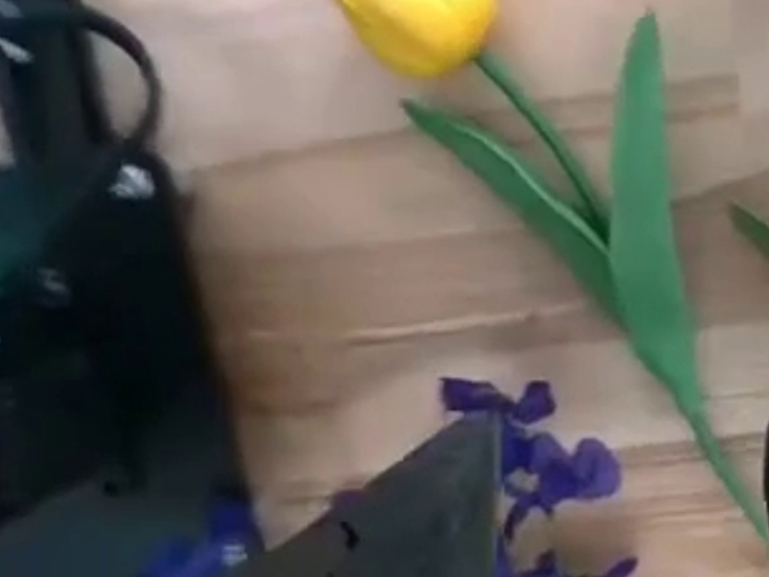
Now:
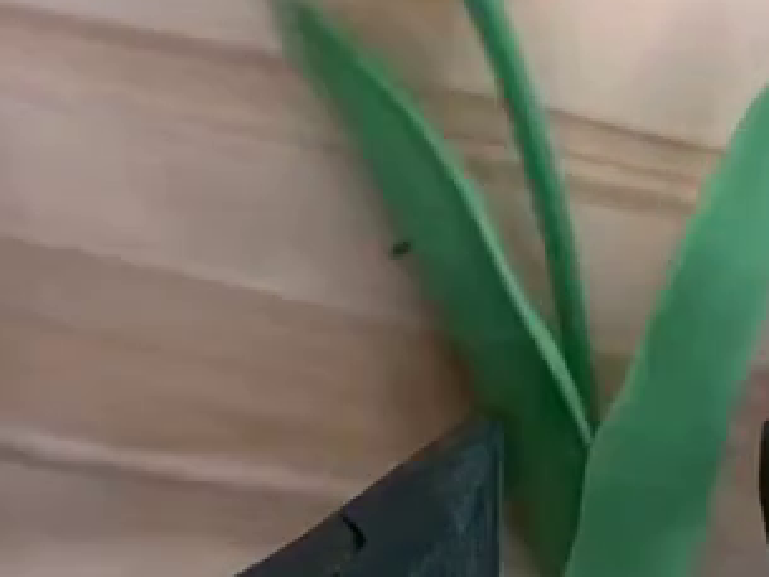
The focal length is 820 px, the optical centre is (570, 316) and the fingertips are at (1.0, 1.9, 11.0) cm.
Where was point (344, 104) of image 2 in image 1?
[444, 141]
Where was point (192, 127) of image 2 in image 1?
[389, 171]
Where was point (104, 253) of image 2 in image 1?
[375, 239]
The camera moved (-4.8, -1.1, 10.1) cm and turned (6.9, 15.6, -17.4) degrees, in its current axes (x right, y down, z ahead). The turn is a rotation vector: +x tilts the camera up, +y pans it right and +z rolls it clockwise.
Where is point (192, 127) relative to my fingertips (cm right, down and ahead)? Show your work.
Match in image 1: (389, 171)
Lens distortion: small
With the camera's turn undone = (389, 171) rotated by (-6.9, -15.6, 17.4) degrees = (186, 175)
Shift in y = 175 - 127 = 48 px
Pixels from centre = 175 - 316 = -141 px
Depth = (focal length * move down - pixels from centre * move ahead) / shift = (820 * (-1.1) - (-141) * 10.1) / 48 = (-902 - (-1424.1)) / 48 = 522.1 / 48 = 10.9 cm
Right of the camera = (x - centre x) * depth / focal length = (192 - 570) * 10.9 / 820 = -5.0 cm
Down from the camera = (y - centre y) * depth / focal length = (127 - 316) * 10.9 / 820 = -2.5 cm
Offset = (right, down, depth) - fingertips = (-5.0, -2.5, 10.9) - (1.0, 1.9, 11.0) = (-6.0, -4.4, -0.1) cm
Would the fingertips close on that exact spot? no
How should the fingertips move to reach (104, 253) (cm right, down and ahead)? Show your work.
Match in image 1: (375, 239)
Lens distortion: small, but the shift is too small to rely on once the turn is undone
Estimated depth ≈ 10.5 cm
Right of the camera = (x - centre x) * depth / focal length = (104 - 570) * 10.5 / 820 = -6.0 cm
Down from the camera = (y - centre y) * depth / focal length = (253 - 316) * 10.5 / 820 = -0.8 cm
Offset = (right, down, depth) - fingertips = (-6.0, -0.8, 10.5) - (1.0, 1.9, 11.0) = (-7.0, -2.7, -0.5) cm
Would the fingertips close on that exact spot? no
